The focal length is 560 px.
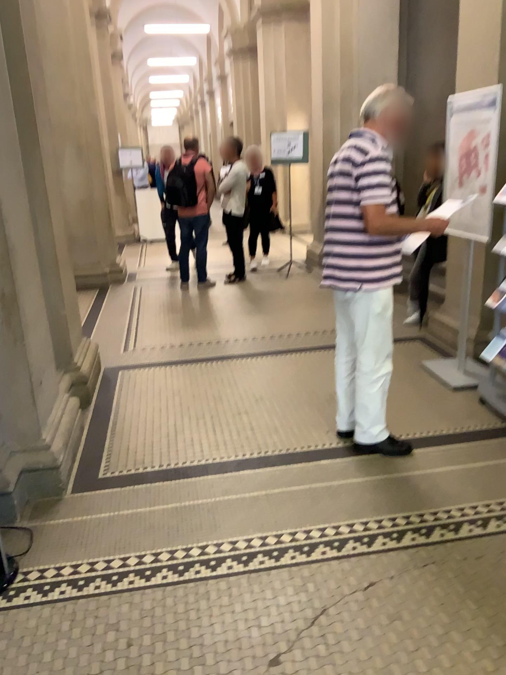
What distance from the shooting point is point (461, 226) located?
143 inches

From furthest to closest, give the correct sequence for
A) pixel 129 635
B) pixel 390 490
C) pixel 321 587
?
1. pixel 390 490
2. pixel 321 587
3. pixel 129 635

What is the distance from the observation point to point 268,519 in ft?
7.99

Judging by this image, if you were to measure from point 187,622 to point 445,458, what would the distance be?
156 cm

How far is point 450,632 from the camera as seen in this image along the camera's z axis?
182 centimetres

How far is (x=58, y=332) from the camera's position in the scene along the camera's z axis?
11.1ft

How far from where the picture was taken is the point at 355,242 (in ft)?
8.55

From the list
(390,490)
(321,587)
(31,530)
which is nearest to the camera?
(321,587)

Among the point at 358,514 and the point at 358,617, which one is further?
the point at 358,514

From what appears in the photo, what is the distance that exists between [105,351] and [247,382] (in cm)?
142

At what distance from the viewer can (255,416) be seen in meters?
3.41

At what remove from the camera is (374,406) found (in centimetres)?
285

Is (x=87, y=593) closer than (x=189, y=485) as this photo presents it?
Yes

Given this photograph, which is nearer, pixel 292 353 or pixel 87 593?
pixel 87 593

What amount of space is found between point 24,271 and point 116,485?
1.12 meters

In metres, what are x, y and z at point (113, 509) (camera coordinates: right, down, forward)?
(-0.65, 0.79, 2.57)

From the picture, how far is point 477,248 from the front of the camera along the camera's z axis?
357 centimetres

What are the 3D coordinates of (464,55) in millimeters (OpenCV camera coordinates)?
(1419, -1894, 3791)

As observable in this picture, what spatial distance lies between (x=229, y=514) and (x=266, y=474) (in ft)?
1.19

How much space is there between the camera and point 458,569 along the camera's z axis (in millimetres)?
2088

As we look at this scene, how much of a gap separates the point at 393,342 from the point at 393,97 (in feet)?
7.31

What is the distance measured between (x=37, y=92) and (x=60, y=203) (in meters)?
0.67

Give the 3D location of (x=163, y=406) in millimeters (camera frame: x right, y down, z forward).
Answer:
(-587, 457, 3629)
